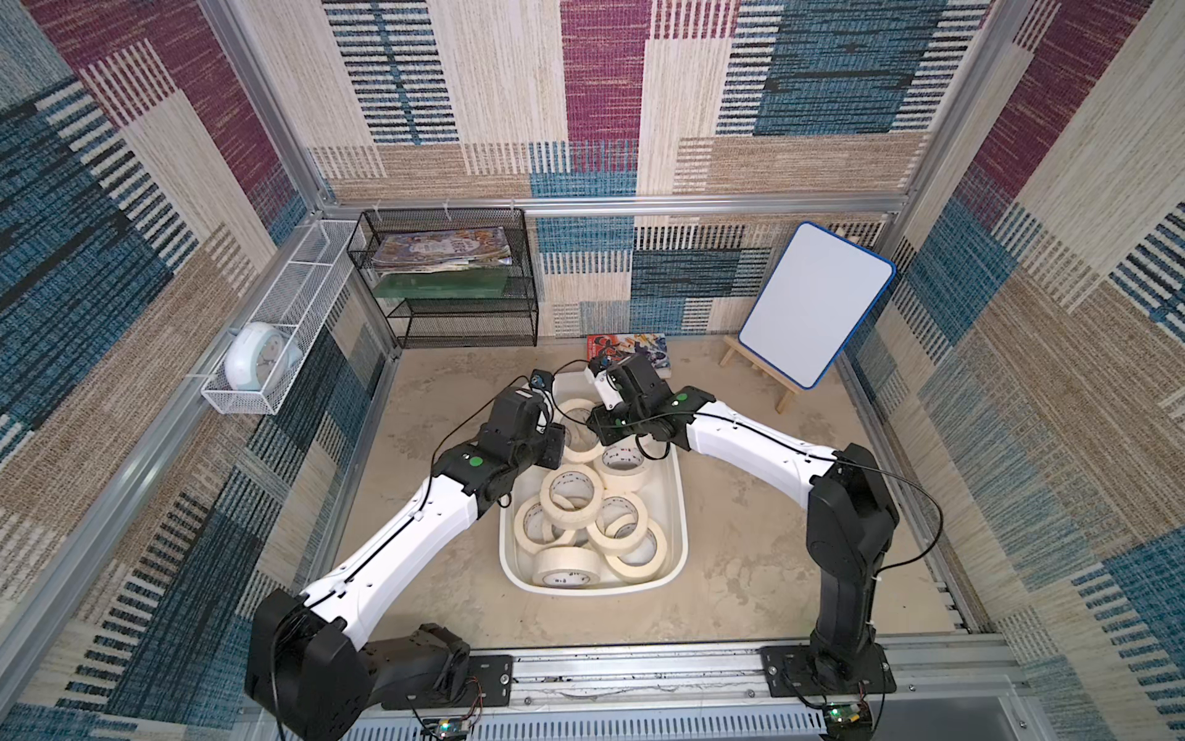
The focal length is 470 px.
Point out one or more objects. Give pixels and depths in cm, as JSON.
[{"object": "green book on shelf", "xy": [476, 282], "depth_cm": 104.1}, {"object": "black wire shelf rack", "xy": [465, 273], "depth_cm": 82.9}, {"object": "wooden easel stand", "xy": [748, 356], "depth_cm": 108.8}, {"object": "blue framed whiteboard", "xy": [820, 284], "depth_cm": 87.7}, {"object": "colourful book on shelf", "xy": [475, 246], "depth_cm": 87.8}]
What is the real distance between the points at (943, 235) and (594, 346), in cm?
76.3
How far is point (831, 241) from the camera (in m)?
0.91
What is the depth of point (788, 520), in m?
0.92
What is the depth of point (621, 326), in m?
1.26
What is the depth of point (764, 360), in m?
1.07
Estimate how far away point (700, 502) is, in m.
0.95
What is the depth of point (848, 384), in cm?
117.1
